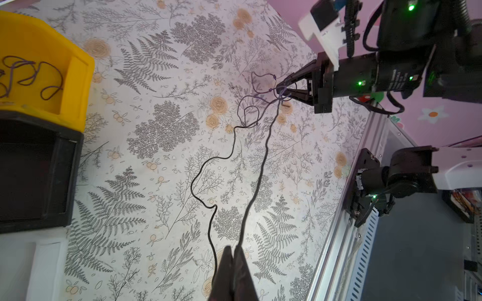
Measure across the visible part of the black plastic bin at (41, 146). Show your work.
Physical size ≈ 12.0 cm
Edge pixels: (41, 119), (41, 227)
Size in pixels = 227 − 119 = 108 px
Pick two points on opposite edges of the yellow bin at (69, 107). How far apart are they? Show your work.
Physical size ≈ 12.1 cm
Edge pixels: (34, 116), (49, 26)
Size in pixels = √((49 − 34)² + (116 − 26)²) = 91 px
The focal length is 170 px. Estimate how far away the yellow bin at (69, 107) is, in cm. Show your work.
Distance = focal length × physical size ÷ size in pixels = 170 × 12.1 ÷ 91 = 22.6 cm
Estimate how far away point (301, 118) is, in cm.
44.6
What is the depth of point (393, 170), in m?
0.359
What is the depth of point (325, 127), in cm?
47.2
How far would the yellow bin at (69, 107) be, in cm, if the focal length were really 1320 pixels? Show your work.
Distance = focal length × physical size ÷ size in pixels = 1320 × 12.1 ÷ 91 = 175.5 cm
